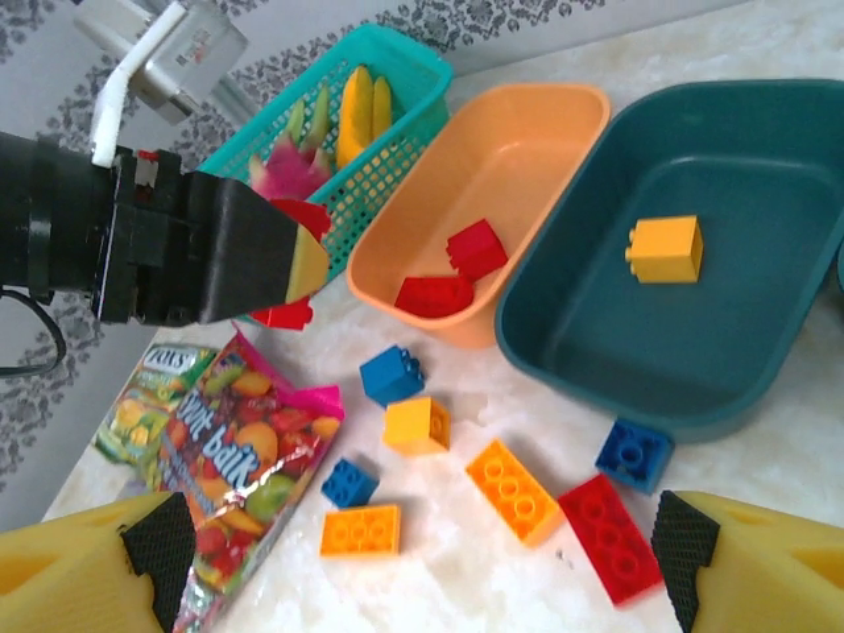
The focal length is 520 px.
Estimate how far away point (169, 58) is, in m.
0.196
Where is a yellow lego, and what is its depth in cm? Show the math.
Pixel: (532, 513)
Opposite edges: (477, 456), (551, 534)
Size in pixels = √((551 - 477)² + (534 - 456)²) = 108 px
True size ≈ 6.6 cm
Distance from the camera = focal length · true size / size in pixels = 520 · 6.6 / 108 = 31.8 cm
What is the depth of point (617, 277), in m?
0.387
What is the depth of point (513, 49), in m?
0.596
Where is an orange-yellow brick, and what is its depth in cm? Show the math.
Pixel: (359, 533)
Opposite edges: (360, 508), (360, 557)
Size in pixels = 557 - 508 = 49 px
True size ≈ 3.2 cm
Distance from the camera = focal length · true size / size in pixels = 520 · 3.2 / 49 = 34.0 cm
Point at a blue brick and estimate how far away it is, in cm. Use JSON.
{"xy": [634, 455], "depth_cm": 30.4}
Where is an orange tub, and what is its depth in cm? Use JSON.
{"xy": [505, 157], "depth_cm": 51.9}
